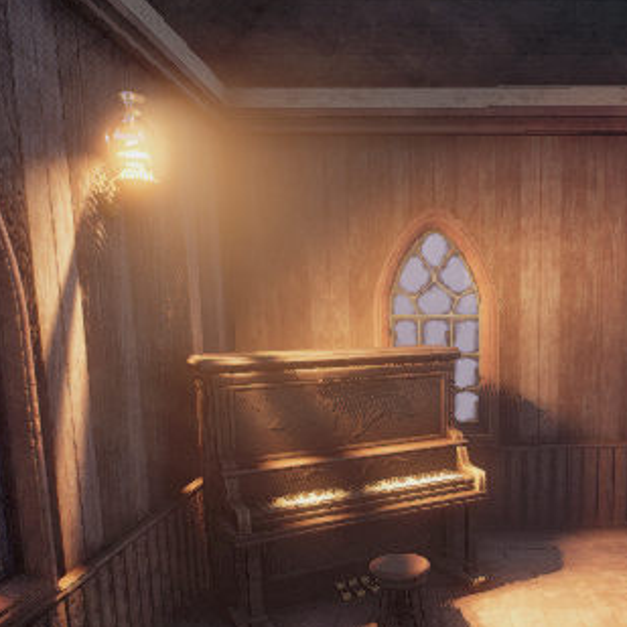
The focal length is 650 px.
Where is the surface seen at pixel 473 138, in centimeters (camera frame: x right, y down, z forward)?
(151, -157, 610)

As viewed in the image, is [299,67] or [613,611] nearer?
[613,611]

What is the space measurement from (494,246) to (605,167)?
1257 mm

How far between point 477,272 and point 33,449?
13.5 ft

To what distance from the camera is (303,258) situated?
6386mm

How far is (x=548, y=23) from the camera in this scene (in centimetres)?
601

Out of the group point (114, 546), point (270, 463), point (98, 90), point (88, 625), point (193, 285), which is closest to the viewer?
point (88, 625)

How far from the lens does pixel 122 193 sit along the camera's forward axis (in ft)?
13.7

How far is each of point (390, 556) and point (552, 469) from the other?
249 centimetres

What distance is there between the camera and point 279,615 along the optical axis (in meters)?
4.57

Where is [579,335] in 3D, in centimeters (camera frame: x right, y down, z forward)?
(256, 21, 591)

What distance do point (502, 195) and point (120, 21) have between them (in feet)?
10.9

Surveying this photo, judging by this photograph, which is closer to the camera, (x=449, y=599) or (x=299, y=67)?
(x=449, y=599)

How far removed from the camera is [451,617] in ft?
14.0

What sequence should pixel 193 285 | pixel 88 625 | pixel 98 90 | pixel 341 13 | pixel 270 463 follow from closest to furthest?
pixel 88 625 → pixel 98 90 → pixel 270 463 → pixel 193 285 → pixel 341 13

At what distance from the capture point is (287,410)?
4686mm

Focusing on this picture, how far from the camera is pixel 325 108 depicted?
6.25 m

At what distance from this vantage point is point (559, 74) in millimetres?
5994

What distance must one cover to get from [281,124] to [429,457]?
3330 mm

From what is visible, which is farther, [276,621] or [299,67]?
[299,67]

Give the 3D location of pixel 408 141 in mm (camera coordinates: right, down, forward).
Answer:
(928, -1543, 6204)

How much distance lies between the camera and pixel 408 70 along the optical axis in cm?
624

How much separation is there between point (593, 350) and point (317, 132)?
128 inches
